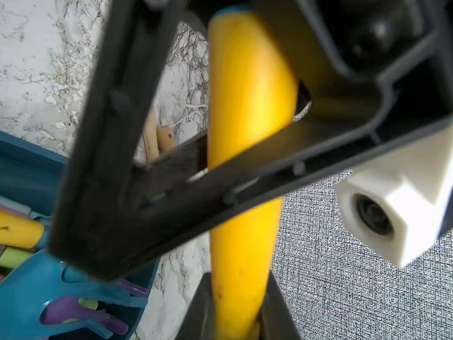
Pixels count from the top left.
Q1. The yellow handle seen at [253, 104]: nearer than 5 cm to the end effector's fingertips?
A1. No.

